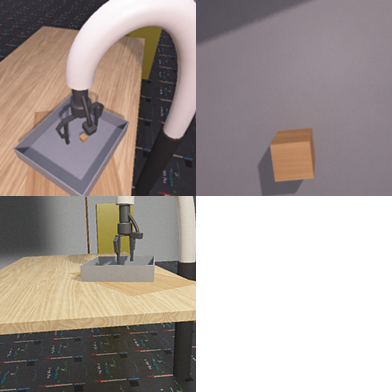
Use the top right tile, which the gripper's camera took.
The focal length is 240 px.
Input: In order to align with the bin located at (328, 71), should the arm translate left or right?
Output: I'd say right.
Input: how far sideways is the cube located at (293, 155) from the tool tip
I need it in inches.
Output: My estimate is 0.2 in left.
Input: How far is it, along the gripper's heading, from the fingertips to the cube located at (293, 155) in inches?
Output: Estimated 0.9 in.
